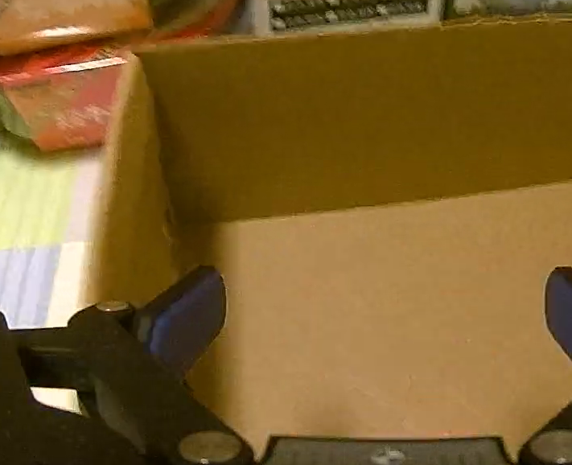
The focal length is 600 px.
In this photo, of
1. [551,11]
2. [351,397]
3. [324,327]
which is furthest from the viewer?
[551,11]

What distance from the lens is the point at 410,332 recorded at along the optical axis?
0.311 m

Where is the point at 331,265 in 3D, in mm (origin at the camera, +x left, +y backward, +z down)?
(-25, -339, 18)

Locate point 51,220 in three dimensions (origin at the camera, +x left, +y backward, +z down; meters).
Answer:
(0.153, -0.371, -0.003)

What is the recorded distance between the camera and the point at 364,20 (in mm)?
376

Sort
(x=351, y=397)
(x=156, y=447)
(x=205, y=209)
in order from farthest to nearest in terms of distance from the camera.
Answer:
(x=205, y=209) → (x=351, y=397) → (x=156, y=447)

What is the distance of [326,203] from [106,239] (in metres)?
0.177

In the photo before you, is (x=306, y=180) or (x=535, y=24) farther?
(x=306, y=180)

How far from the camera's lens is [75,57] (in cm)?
33.2

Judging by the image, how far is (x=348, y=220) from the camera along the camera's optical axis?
0.355 m

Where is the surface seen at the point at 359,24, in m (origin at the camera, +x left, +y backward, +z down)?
(-0.047, -0.377, -0.137)

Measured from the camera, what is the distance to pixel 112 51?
333 millimetres

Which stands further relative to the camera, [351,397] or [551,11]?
[551,11]

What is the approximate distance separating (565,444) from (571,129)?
303 mm

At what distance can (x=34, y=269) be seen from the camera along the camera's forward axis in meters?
0.348

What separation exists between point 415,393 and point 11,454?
0.829 feet

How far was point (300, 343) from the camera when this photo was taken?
312 millimetres

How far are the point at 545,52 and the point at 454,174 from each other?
0.307 feet

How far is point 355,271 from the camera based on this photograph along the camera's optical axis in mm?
336

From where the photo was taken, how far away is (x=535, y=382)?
286 mm

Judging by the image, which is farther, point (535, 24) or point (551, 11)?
point (551, 11)

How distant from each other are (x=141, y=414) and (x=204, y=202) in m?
0.270

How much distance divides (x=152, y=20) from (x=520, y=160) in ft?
0.770
